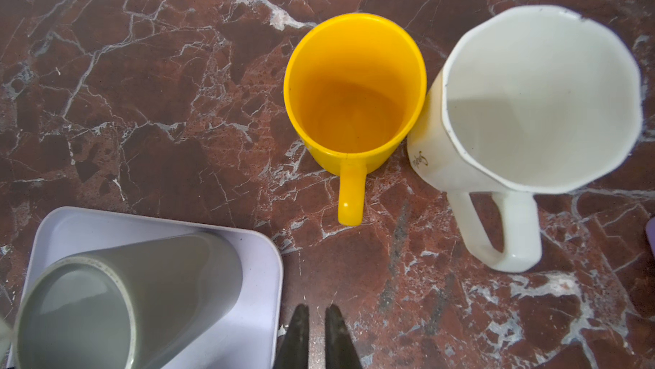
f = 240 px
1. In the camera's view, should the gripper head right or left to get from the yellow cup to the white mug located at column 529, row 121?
Right
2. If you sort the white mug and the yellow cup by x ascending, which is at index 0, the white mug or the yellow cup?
The yellow cup
